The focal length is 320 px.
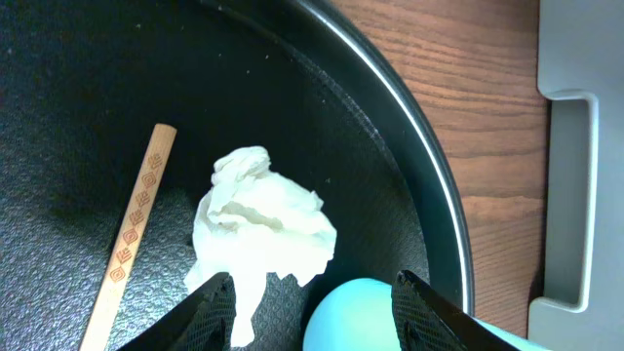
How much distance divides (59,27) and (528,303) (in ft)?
1.088

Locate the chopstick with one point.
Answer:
(131, 239)

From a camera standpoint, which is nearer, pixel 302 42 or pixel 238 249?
pixel 238 249

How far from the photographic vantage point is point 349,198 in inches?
6.39

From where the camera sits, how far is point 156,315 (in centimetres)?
12.5

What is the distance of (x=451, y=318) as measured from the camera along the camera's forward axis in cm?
6.3

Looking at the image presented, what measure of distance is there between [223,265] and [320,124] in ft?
0.256

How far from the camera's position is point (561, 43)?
218mm

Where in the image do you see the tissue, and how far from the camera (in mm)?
(263, 219), 116 mm

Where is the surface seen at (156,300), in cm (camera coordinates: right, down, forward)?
(-6.2, 5.0, 12.5)

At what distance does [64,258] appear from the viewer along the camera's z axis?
0.110 m

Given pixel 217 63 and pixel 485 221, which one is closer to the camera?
pixel 217 63

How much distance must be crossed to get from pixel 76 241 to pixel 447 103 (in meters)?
0.197

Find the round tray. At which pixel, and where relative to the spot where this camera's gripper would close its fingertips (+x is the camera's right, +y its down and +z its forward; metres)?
[429,184], offset (0.063, -0.029, 0.074)

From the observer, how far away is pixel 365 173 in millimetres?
165

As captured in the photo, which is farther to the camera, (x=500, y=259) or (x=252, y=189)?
(x=500, y=259)

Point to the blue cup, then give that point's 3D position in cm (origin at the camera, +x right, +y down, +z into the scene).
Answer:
[361,312], at (2.0, 5.9, 13.7)

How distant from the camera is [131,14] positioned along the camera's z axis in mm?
114

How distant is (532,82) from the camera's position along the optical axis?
0.759 feet

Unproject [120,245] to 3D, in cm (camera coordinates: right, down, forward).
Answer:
(-7.2, 2.6, 11.7)

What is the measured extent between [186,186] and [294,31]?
0.261ft
